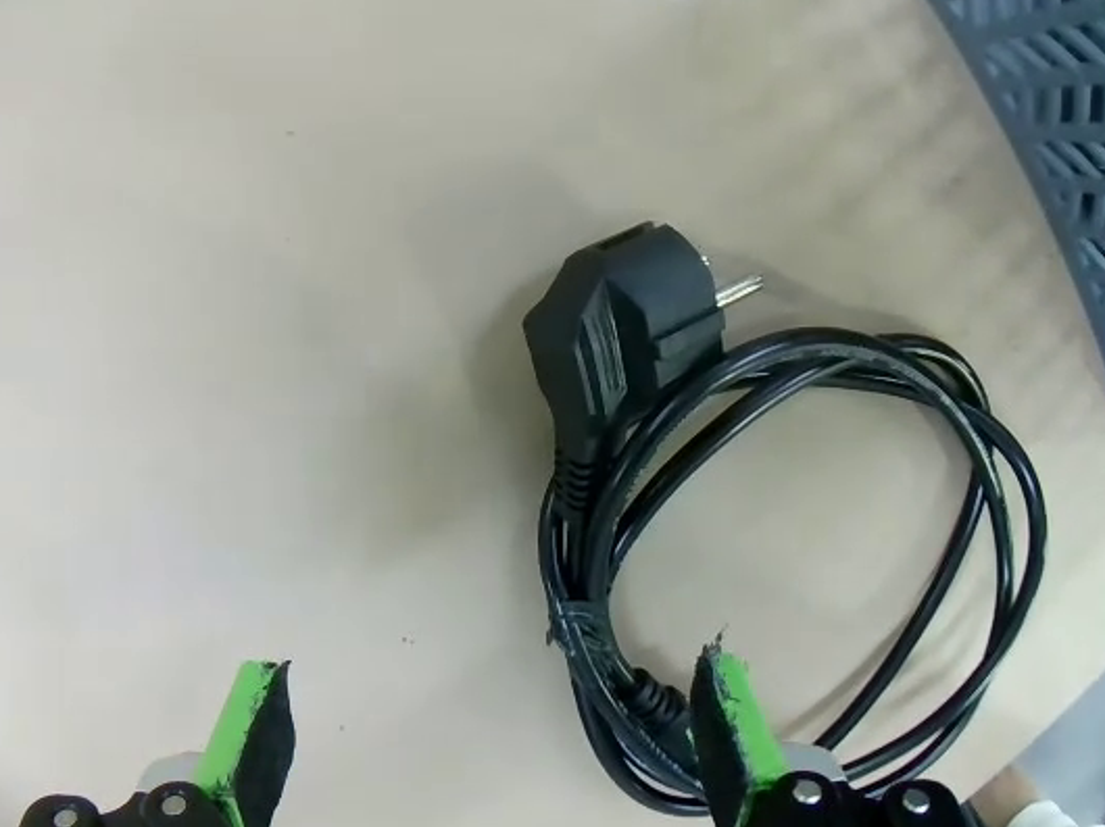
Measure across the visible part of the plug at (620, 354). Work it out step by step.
True size ≈ 3.2 cm
Edge pixels: (549, 290), (661, 392)
Size in the image = √((661 − 549)² + (392 − 290)²) = 151 px
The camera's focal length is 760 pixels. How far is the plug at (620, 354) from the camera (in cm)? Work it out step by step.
Depth = focal length × true size / size in the image = 760 × 3.2 / 151 = 16.1 cm
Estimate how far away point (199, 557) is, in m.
0.196
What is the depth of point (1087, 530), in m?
0.221
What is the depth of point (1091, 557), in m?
0.225
